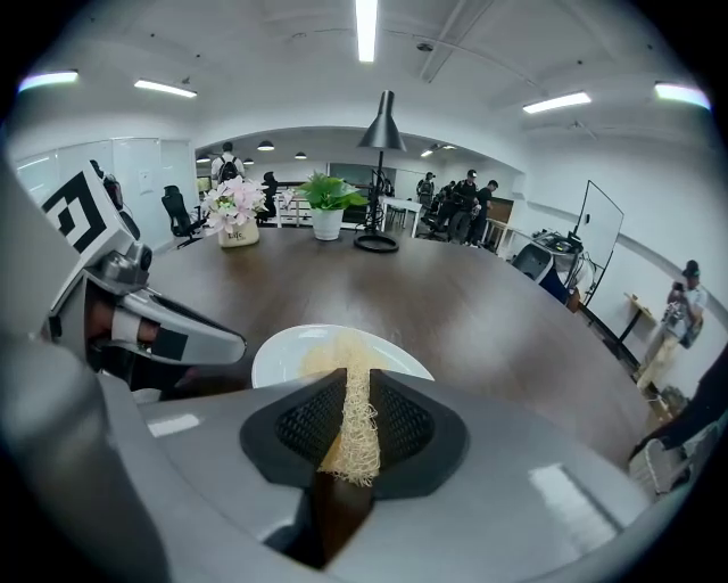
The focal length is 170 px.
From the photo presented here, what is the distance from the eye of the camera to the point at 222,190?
0.327 m

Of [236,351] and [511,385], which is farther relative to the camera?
[511,385]

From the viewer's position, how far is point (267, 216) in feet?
9.304

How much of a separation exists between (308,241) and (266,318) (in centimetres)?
33.8

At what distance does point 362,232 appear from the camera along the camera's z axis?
0.585 m

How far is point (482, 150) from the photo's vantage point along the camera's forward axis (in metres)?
2.612

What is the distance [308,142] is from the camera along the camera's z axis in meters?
3.345

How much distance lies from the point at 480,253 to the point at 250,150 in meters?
5.500

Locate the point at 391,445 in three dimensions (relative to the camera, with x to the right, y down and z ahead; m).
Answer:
(0.017, 0.089, 0.076)

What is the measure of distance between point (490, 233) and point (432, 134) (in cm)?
264.6

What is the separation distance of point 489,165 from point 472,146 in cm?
106.4

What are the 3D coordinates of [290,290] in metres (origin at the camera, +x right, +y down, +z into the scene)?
(-0.118, 0.006, 0.272)

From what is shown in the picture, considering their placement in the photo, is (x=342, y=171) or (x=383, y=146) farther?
(x=342, y=171)

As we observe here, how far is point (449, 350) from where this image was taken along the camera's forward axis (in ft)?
0.637

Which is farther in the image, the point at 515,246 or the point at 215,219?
the point at 515,246

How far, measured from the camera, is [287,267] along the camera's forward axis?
0.347 m

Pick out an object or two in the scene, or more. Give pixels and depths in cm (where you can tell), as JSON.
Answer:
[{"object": "black lamp", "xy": [385, 124]}, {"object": "plate", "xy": [284, 353], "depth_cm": 16.5}, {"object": "scrubber", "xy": [355, 421], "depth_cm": 9.6}]

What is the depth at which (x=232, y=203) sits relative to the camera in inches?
13.42
